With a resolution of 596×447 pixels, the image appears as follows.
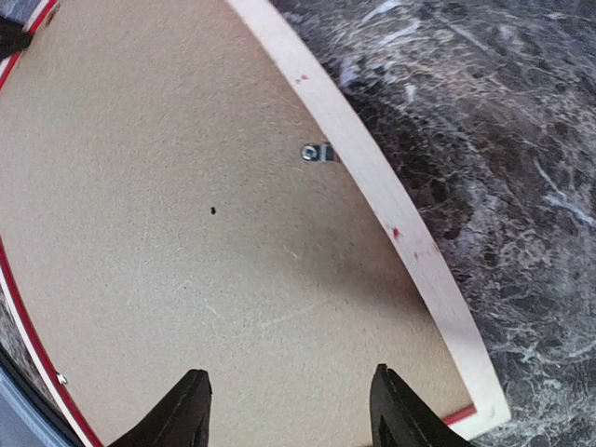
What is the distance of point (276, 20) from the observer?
0.143 meters

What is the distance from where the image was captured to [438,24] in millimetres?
124

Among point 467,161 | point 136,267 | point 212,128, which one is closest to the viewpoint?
point 467,161

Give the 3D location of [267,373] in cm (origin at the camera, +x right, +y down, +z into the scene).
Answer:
(-1.2, 8.3, 16.3)

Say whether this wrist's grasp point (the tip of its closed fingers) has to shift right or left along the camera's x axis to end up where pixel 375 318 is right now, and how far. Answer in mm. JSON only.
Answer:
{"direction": "right", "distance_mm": 41}

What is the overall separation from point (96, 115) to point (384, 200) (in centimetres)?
19.2

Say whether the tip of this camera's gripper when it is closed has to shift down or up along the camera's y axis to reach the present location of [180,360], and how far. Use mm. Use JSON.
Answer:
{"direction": "down", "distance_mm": 34}

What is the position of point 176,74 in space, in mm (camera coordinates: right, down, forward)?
(-65, -87, 163)

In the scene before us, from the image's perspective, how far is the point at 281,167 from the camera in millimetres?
150

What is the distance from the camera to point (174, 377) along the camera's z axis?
7.21 inches

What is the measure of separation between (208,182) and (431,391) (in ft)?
0.527

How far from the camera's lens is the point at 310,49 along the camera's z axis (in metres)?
0.143

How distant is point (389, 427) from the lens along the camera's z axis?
7.9 cm

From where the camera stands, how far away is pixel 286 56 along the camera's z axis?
0.470ft

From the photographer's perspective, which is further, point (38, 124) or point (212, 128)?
point (38, 124)

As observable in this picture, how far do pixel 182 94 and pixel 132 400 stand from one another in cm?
22.1

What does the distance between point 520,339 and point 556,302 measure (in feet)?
0.089

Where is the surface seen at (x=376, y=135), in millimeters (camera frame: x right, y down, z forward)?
(40, -41, 140)

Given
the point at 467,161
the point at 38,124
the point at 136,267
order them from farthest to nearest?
the point at 38,124 → the point at 136,267 → the point at 467,161

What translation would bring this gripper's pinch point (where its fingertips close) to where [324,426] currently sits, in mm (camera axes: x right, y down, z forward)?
(20, 65, 64)

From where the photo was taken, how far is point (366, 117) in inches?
5.52

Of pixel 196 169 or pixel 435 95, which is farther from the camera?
pixel 196 169

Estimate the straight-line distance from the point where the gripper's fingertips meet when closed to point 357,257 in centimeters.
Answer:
6.9

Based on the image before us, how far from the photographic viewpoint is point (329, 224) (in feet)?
0.480

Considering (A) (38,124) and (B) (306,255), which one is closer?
(B) (306,255)

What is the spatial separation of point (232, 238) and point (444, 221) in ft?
0.341

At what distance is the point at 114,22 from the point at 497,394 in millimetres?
340
